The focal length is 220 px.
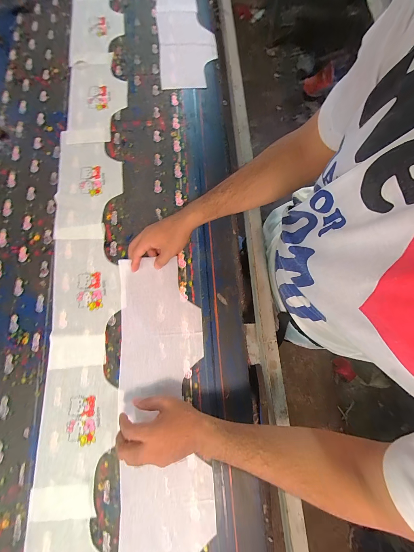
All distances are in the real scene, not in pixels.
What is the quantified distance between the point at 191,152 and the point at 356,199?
1.541 feet

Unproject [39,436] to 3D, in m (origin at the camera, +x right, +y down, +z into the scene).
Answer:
(-0.316, 0.303, 0.420)

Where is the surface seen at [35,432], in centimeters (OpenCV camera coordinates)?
(-32.4, 29.6, 42.1)

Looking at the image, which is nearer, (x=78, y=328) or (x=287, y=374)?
(x=78, y=328)

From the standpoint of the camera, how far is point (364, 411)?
1.260m

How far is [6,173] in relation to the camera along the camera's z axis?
21.98 inches

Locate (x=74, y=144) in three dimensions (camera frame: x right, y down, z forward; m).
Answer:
(-0.340, -0.338, 0.569)

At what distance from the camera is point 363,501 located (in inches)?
10.16

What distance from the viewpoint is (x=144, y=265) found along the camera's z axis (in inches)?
18.87

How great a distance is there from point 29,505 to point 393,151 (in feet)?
2.364

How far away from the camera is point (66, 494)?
39.8cm

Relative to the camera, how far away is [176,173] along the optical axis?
553 millimetres

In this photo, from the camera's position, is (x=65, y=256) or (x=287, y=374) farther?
(x=287, y=374)

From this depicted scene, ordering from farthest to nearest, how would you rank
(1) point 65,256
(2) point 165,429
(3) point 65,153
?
(3) point 65,153 > (1) point 65,256 > (2) point 165,429

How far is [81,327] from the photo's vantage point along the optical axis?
462mm

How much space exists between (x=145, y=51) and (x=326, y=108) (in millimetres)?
651

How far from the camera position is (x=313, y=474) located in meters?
0.289

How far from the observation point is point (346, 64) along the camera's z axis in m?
1.843

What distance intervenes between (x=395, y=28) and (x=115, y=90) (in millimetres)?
671

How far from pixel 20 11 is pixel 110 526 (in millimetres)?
1418

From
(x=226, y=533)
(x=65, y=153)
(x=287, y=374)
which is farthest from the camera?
(x=287, y=374)

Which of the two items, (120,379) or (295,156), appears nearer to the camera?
(295,156)

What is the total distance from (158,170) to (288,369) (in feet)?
4.478
